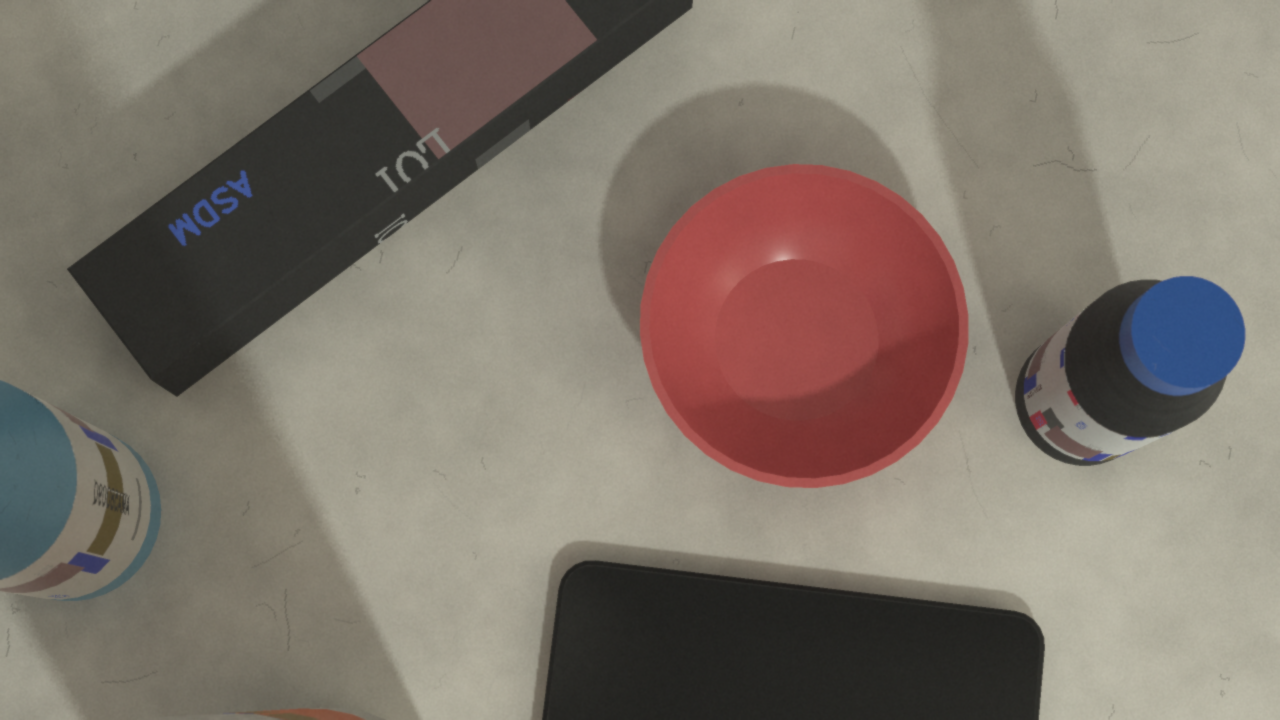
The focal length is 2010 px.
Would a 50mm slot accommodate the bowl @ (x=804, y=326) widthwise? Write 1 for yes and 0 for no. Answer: 0
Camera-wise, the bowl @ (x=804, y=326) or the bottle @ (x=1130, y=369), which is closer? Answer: the bottle
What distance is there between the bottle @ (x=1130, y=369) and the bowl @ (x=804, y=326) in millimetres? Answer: 136mm
